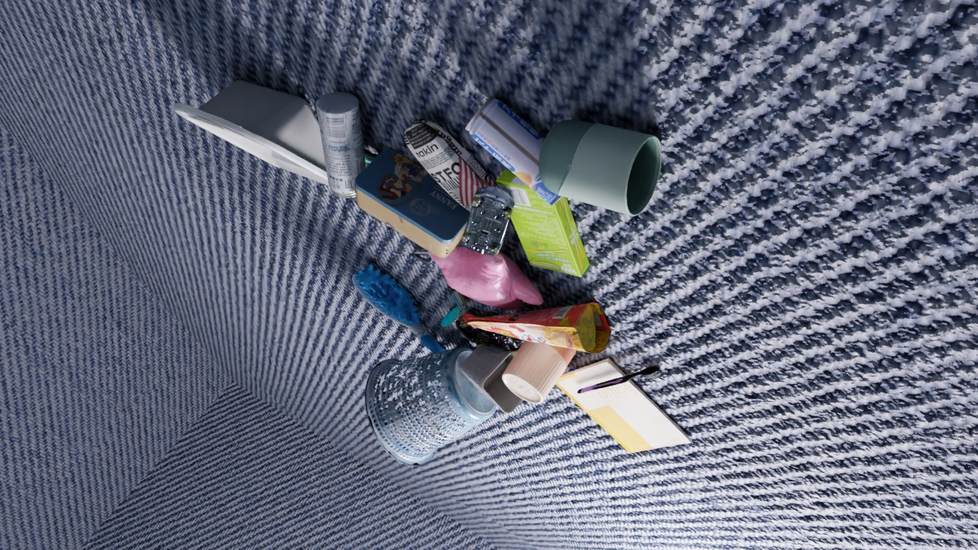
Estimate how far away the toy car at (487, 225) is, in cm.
91.8
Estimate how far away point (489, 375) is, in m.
1.243
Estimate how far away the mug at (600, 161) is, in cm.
73.6
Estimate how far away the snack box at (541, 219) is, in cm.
91.3
